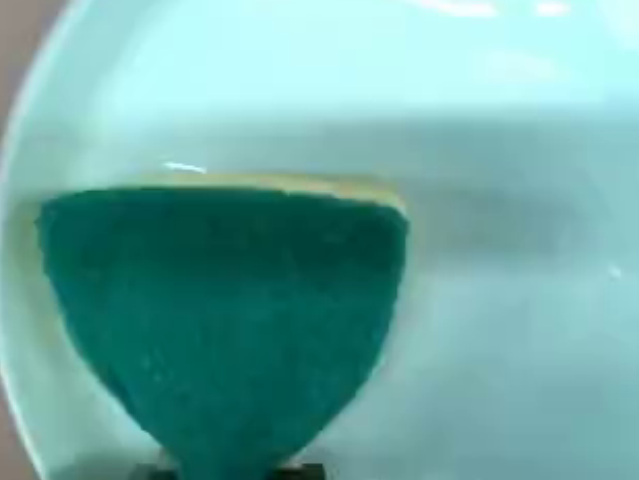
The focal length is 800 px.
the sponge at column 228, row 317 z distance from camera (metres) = 0.129
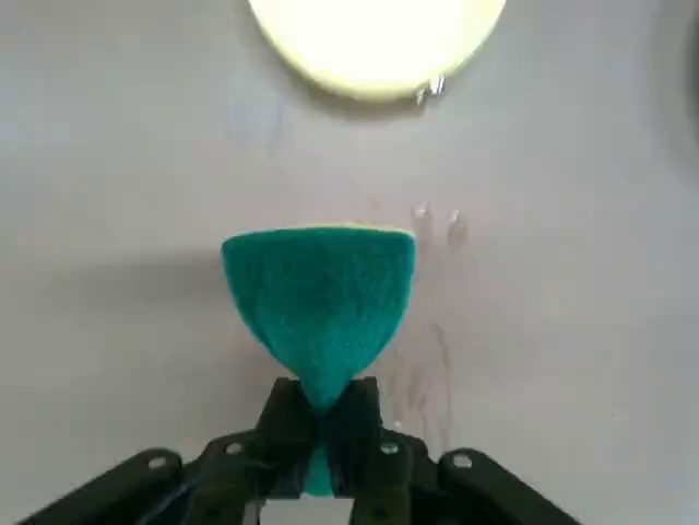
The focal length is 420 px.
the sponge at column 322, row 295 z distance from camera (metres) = 0.124
